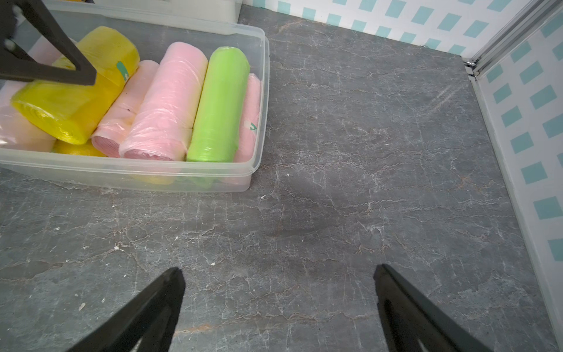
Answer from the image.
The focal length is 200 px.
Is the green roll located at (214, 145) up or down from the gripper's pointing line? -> up
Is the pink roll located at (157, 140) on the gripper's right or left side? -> left
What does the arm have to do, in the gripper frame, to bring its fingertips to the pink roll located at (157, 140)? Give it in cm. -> left: 11.4 cm, up: 3.0 cm, forward: 11.3 cm
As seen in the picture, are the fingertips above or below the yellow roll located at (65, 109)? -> below
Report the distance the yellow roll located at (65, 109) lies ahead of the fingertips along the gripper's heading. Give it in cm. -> 13.4 cm
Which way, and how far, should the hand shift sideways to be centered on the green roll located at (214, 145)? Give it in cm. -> left: 6.4 cm
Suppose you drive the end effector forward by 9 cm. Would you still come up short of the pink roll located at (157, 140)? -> yes
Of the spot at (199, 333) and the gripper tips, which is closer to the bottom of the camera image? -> the spot at (199, 333)
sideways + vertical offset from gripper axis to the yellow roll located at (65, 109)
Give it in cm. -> left: 21.0 cm, up: 5.2 cm
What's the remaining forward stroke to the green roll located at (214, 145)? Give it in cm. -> 12.1 cm
